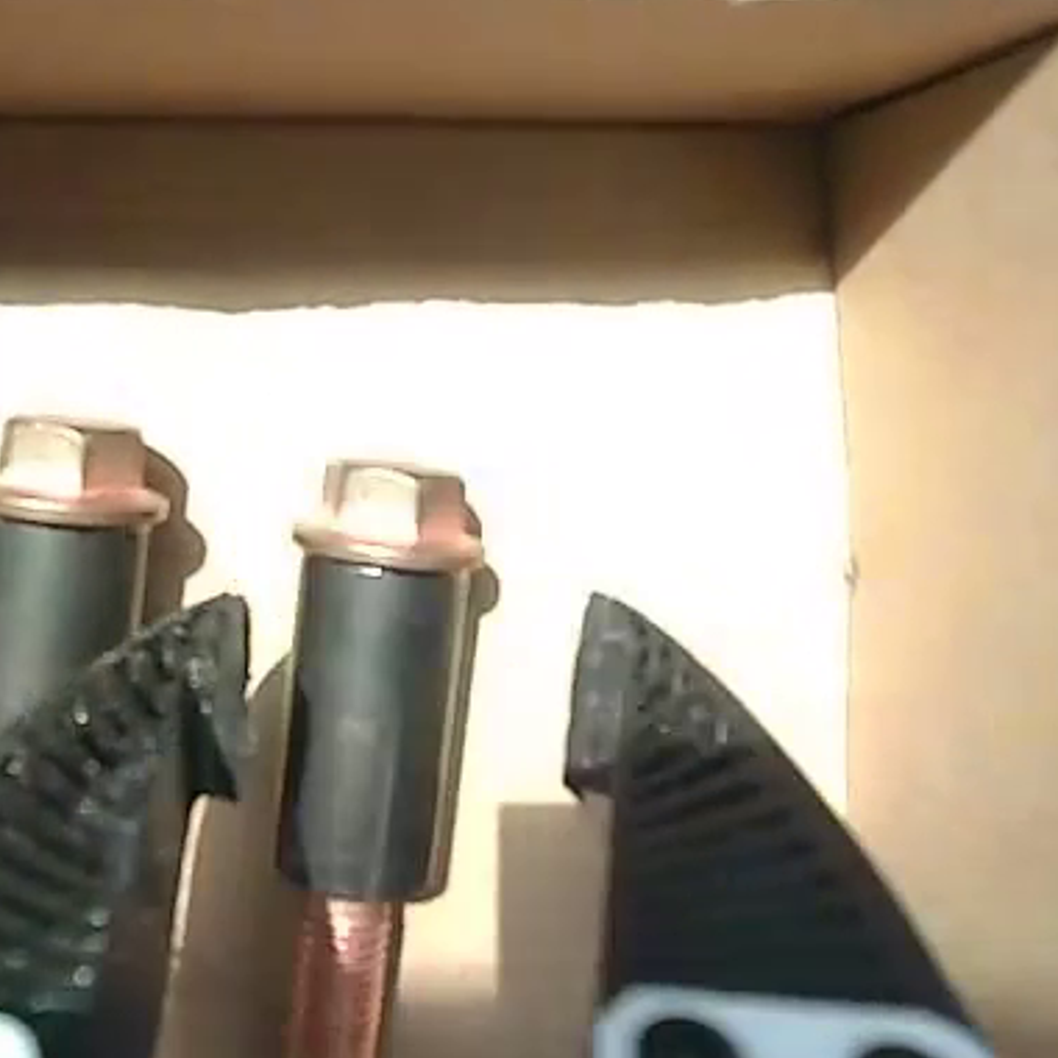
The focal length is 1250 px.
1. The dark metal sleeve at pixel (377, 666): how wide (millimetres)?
approximately 17 millimetres
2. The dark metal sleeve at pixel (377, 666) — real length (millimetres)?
approximately 31 millimetres
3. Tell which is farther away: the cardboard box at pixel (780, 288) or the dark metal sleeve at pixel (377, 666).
the cardboard box
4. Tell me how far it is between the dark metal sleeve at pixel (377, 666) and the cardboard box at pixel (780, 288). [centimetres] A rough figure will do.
approximately 7 centimetres
